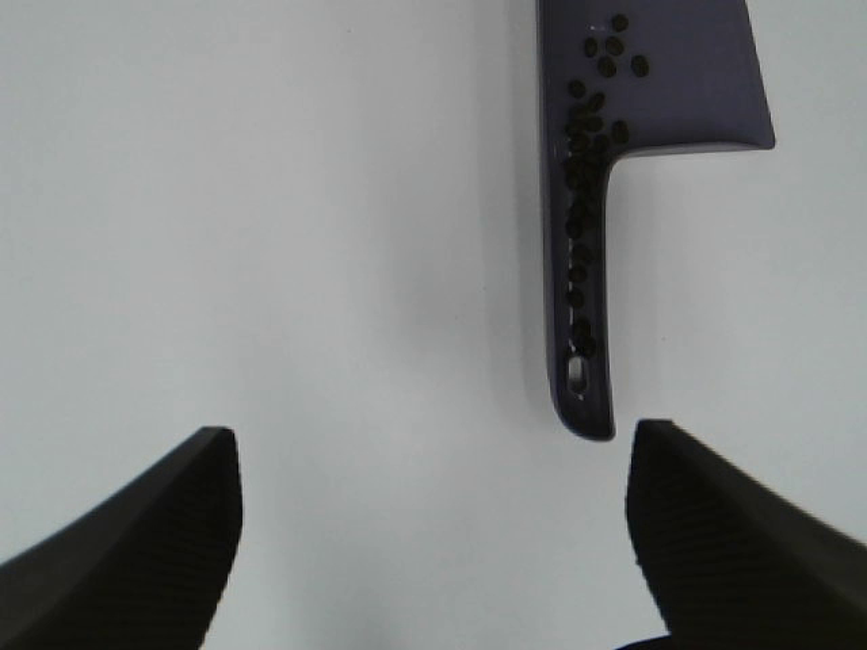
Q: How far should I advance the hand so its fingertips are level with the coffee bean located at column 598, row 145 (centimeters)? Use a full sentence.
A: Measured along the approach axis, the fingertips are short of the coffee bean located at column 598, row 145 by 23.8 cm.
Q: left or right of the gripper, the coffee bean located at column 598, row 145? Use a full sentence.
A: The side of the gripper that the coffee bean located at column 598, row 145 is on is the right.
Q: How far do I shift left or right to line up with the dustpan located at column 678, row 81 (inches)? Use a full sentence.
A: I need to move sideways to line up with the dustpan located at column 678, row 81, and the move is 5.1 in to the right.
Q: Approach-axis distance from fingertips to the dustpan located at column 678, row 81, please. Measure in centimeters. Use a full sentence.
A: The forward offset of the dustpan located at column 678, row 81 from the gripper's fingertips along the tool axis is 25.5 cm.
